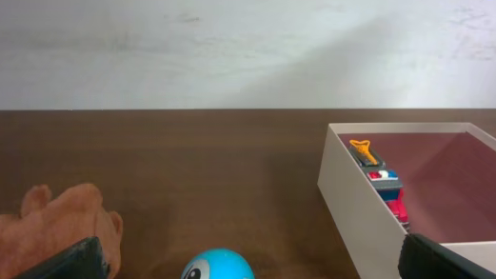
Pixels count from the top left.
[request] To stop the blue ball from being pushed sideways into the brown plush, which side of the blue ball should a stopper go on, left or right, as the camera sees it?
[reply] left
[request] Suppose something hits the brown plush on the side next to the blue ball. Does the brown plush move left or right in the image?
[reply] left
